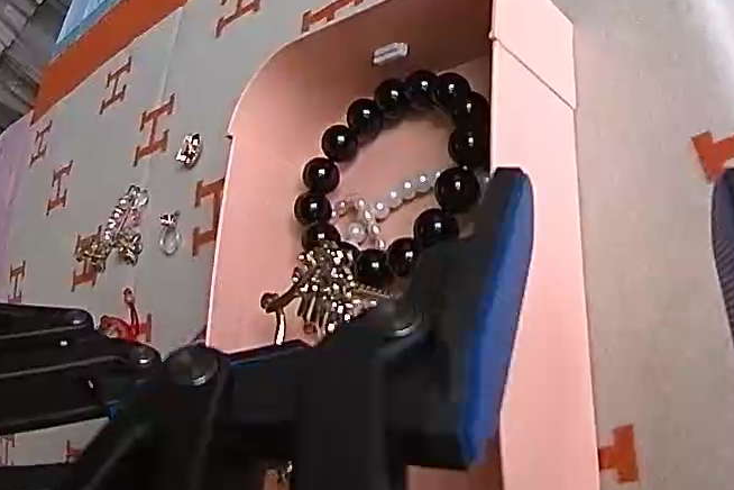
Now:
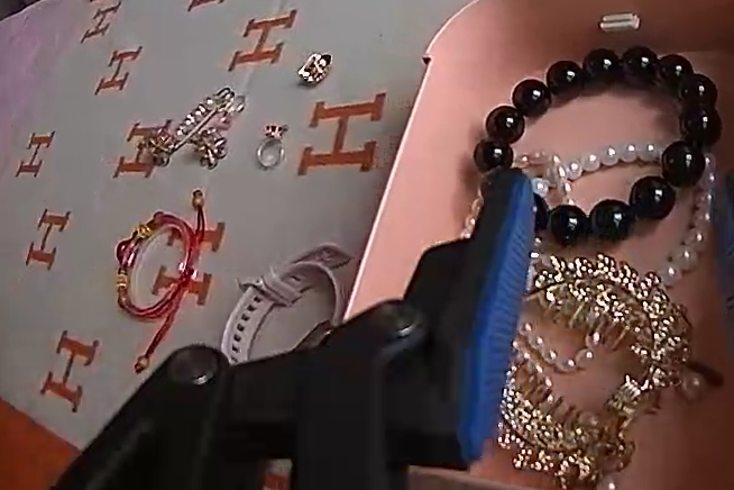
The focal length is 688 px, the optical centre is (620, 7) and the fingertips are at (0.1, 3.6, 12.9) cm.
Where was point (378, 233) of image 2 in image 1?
[215, 311]
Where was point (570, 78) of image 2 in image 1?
[367, 116]
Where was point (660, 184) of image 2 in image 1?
[439, 216]
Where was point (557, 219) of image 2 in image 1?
[361, 265]
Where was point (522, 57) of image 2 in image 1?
[324, 105]
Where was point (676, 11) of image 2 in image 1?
[435, 29]
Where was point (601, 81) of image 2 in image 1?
[395, 112]
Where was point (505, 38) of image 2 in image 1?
[304, 92]
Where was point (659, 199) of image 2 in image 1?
[439, 231]
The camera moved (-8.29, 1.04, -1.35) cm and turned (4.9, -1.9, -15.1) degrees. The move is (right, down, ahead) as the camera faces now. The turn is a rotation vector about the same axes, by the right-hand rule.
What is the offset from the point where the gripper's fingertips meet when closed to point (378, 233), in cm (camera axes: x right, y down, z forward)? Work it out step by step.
In image 1: (215, 311)
Lens distortion: too large to triangulate
Estimated depth ≈ 20.5 cm
Right of the camera ≈ -7.8 cm
Down from the camera ≈ 7.3 cm
From the fingertips = (right, down, depth) - fingertips = (-7.8, 7.3, 20.5) - (0.1, 3.6, 12.9) = (-7.9, 3.7, 7.6) cm
Between the fingers? no
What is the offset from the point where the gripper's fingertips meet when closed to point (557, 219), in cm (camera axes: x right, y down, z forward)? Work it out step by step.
In image 1: (361, 265)
Lens distortion: too large to triangulate
Estimated depth ≈ 22.4 cm
Right of the camera ≈ -2.1 cm
Down from the camera ≈ 7.1 cm
From the fingertips = (right, down, depth) - fingertips = (-2.1, 7.1, 22.4) - (0.1, 3.6, 12.9) = (-2.2, 3.5, 9.5) cm
Between the fingers? no
